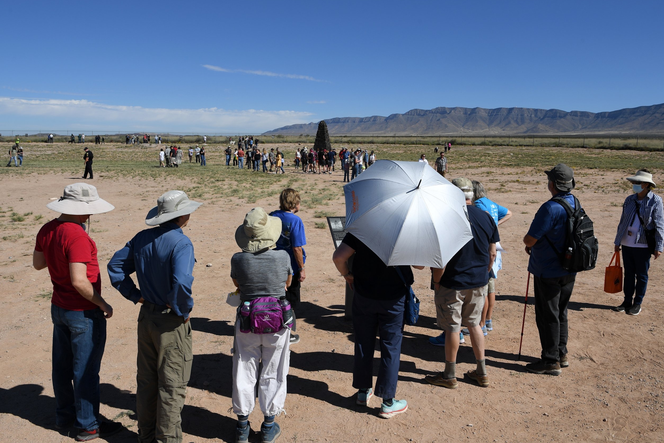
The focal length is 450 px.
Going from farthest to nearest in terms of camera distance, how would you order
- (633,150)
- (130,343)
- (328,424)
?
(633,150) → (130,343) → (328,424)

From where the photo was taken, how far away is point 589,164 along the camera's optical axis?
34250 millimetres

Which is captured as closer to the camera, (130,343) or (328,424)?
(328,424)

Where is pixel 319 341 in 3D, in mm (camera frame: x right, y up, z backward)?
(-146, -1480, -5522)

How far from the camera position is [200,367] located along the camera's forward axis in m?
4.89

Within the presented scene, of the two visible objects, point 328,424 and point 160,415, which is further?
point 328,424

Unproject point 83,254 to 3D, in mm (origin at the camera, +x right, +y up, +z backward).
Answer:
(-1803, -239, -3342)

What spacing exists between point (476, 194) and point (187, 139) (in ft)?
264

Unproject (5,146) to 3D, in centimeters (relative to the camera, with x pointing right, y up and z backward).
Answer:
(-3898, 894, -5561)

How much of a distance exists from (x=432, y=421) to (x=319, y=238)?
753cm

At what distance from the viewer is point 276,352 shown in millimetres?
3494

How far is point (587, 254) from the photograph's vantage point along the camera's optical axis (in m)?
4.22

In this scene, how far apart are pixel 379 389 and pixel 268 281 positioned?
142 cm

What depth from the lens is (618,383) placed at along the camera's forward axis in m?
4.41

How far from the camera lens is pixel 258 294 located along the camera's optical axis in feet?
11.1

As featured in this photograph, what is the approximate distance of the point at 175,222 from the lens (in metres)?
3.34

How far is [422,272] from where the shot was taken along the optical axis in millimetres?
8445

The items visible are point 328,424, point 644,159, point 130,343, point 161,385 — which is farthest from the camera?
point 644,159

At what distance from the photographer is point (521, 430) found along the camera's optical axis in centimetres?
375

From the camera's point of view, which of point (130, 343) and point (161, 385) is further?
point (130, 343)

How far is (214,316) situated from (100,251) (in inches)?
189

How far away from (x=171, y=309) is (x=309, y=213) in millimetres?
11939

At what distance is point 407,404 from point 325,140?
34.1 m
